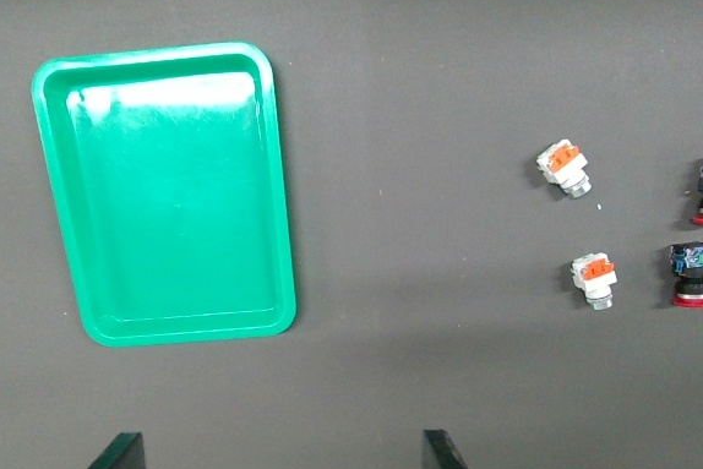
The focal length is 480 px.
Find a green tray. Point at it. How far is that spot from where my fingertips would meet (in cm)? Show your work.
Where the fingertips would meet: pixel (285, 462), depth ≈ 16.4 cm
Green tray: pixel (159, 137), depth ≈ 54.9 cm
Ahead = object depth − fingertip depth = 54.9 − 16.4 = 38.5 cm
Right of the fingertips ≈ -17.0 cm
Down from the fingertips ≈ -23.1 cm
Straight-line distance = √(ahead² + right² + down²) = √(38.5² + (-17.0)² + (-23.1)²) = 48.0 cm
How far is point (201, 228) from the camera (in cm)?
57.5
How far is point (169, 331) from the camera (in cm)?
58.9
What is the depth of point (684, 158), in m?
0.548
